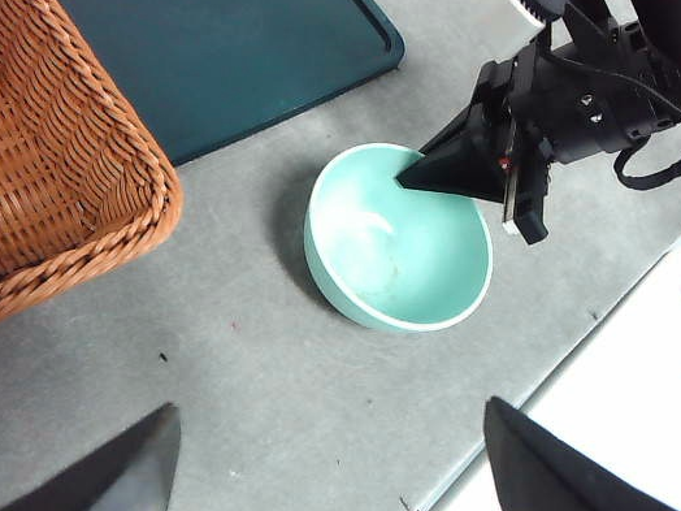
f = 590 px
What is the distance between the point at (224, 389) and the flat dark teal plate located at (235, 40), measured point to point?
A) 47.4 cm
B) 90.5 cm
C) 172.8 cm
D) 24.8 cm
D
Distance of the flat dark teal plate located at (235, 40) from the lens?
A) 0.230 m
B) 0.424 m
B
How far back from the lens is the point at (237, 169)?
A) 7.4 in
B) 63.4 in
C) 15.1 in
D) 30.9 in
C
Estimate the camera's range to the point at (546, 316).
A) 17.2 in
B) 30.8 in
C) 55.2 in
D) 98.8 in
A
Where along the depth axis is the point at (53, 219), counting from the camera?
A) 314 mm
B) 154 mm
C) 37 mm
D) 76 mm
A
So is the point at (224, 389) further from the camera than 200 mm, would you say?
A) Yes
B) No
A
